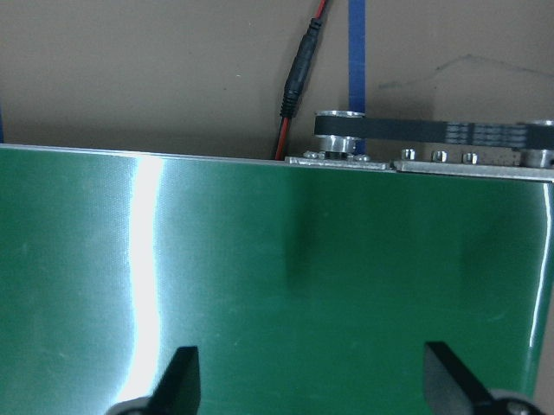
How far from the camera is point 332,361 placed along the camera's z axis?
0.658 feet

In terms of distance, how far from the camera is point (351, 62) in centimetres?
24.6

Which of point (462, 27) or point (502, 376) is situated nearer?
point (502, 376)

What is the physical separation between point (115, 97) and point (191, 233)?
0.124 metres

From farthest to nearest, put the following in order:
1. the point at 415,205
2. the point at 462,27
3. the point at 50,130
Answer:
the point at 50,130 → the point at 462,27 → the point at 415,205

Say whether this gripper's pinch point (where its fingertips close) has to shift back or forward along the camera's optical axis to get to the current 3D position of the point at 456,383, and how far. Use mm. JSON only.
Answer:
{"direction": "back", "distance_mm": 46}

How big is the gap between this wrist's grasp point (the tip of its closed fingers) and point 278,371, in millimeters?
52

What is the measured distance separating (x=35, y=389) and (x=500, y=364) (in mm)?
244

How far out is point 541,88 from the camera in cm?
23.8

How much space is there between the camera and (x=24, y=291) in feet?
0.692

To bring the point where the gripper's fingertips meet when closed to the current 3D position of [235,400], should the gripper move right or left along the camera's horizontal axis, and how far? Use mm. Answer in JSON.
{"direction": "left", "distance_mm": 35}

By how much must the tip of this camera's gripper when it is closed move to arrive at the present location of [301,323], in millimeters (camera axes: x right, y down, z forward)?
(-1, -1, 40)

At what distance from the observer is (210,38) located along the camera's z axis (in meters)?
0.251

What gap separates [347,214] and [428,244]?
40mm

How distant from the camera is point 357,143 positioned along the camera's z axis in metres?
0.250

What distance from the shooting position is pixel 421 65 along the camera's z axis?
243 millimetres

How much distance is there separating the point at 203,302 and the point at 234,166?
7.1 cm

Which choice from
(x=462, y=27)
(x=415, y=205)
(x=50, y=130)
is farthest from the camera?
(x=50, y=130)

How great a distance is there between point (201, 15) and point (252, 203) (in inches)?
5.35

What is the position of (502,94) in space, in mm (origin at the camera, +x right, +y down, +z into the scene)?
(133, -67, 241)

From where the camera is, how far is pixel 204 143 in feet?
0.856

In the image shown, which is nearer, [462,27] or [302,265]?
[302,265]

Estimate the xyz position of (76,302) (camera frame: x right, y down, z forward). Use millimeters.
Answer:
(-108, 51, 209)

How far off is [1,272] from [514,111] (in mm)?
306

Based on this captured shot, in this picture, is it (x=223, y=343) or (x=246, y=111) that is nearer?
(x=223, y=343)

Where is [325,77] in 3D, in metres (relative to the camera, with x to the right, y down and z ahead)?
(0.027, -0.079, 0.248)

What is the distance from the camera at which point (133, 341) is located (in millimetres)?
209
